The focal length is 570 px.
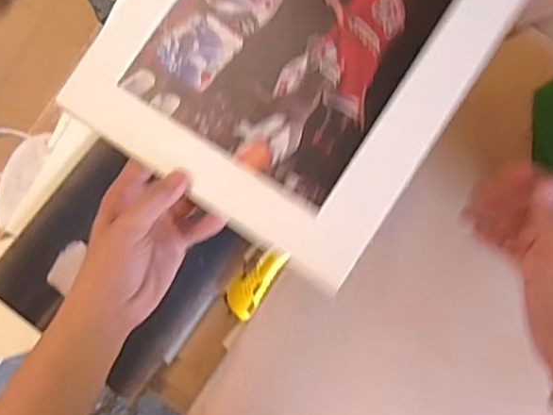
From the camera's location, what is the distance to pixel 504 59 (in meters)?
0.630

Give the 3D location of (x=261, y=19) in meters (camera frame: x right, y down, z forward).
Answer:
(-0.012, -0.145, 0.429)

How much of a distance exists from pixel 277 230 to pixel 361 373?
282 mm

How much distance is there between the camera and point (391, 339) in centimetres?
62.1

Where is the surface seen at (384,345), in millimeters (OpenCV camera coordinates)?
(113, 144, 622)

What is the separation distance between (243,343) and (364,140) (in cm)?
28.9

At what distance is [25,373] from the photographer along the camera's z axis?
1.277ft

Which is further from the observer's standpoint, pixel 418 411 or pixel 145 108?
pixel 418 411

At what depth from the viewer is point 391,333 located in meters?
0.621

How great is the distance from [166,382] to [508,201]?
1.243 feet

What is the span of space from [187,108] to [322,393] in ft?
1.150

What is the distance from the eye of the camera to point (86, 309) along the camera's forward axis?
0.404 meters

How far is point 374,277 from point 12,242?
1.256ft

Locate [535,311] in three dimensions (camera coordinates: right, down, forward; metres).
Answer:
(0.185, 0.074, 0.427)

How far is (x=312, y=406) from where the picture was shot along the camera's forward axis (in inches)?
24.31

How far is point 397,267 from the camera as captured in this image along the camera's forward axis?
0.617 meters

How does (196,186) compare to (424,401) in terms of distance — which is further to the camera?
(424,401)

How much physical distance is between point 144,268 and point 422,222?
31.7 centimetres

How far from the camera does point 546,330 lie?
16.32 inches

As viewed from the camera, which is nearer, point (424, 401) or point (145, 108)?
point (145, 108)

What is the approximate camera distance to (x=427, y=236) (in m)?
0.610
